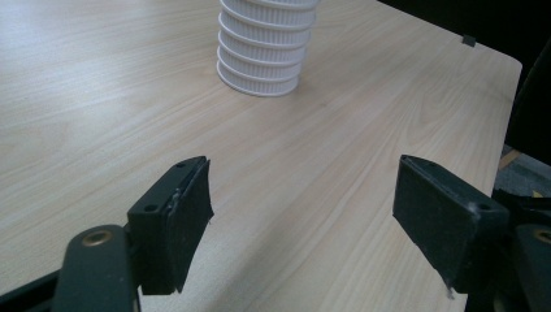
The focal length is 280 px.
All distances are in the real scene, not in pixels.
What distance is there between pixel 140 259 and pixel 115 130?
0.486 feet

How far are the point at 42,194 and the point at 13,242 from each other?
2.7 centimetres

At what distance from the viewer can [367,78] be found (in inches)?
12.15

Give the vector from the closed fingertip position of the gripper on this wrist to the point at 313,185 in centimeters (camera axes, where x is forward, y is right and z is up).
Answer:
(7.6, 1.6, -1.2)

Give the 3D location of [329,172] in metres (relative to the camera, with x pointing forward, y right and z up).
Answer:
(0.201, 0.038, -0.011)

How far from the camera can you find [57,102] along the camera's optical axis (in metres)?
0.198

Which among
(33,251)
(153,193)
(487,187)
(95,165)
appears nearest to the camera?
(153,193)

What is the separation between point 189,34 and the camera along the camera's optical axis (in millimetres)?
302

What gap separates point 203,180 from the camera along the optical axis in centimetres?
9.6

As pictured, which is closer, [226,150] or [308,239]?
[308,239]

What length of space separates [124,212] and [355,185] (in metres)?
0.145

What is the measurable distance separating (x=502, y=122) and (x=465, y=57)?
163mm

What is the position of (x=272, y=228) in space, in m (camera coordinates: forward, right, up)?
(0.162, -0.002, -0.041)

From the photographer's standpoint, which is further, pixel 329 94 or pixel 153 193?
pixel 329 94

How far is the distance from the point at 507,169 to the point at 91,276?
1666 millimetres

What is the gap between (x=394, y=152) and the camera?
0.229 m

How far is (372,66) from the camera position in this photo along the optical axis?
0.331 m

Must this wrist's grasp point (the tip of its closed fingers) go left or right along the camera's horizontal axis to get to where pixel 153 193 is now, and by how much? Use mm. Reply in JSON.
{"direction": "left", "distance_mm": 43}

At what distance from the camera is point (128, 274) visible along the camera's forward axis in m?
0.055

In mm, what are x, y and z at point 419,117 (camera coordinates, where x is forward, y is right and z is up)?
(274, 140, 38)

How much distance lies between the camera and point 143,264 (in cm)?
7.0

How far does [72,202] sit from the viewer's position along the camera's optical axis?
15.1 centimetres

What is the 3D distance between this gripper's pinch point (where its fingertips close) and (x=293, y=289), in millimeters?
65

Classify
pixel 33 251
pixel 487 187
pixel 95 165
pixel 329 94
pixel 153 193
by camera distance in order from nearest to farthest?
pixel 153 193 < pixel 33 251 < pixel 95 165 < pixel 487 187 < pixel 329 94

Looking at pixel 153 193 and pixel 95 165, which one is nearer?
pixel 153 193

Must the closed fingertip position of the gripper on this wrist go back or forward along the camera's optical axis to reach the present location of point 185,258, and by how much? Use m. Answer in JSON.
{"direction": "back", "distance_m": 0.033}

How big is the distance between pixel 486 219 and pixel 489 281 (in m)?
0.017
